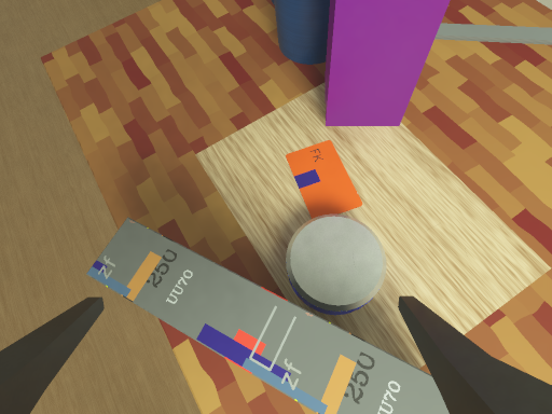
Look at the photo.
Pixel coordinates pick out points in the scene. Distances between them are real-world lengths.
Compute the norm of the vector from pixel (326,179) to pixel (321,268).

about 109 mm

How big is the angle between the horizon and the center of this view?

about 65 deg

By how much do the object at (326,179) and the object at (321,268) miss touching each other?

about 7 mm

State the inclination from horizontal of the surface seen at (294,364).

about 0 deg

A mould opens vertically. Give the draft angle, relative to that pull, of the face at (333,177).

about 90 deg

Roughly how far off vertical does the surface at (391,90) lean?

about 0 deg

